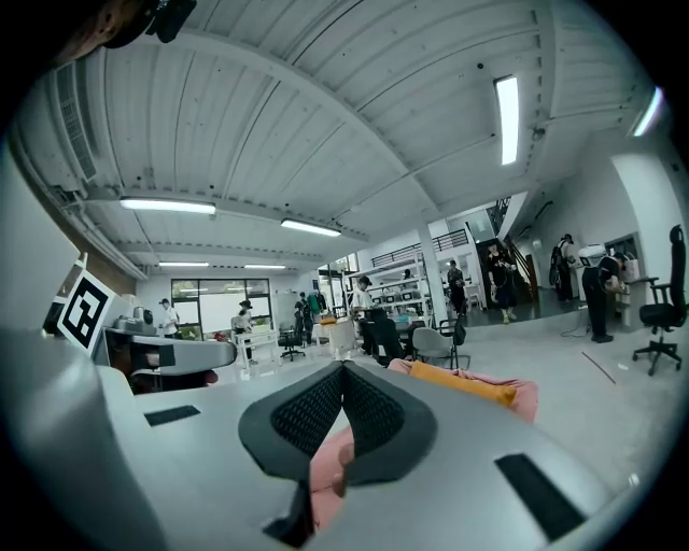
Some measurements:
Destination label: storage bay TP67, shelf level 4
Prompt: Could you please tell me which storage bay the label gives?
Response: Storage bay TP67

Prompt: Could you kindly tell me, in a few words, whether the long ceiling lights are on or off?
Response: They are on.

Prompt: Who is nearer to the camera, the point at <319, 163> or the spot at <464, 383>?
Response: the spot at <464, 383>

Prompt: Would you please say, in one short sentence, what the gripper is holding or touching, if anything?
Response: The gripper's fingers seem to be touching some pink material.

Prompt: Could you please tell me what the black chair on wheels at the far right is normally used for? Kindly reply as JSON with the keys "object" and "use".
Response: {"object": "office chair", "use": "sitting on, usually at a desk"}

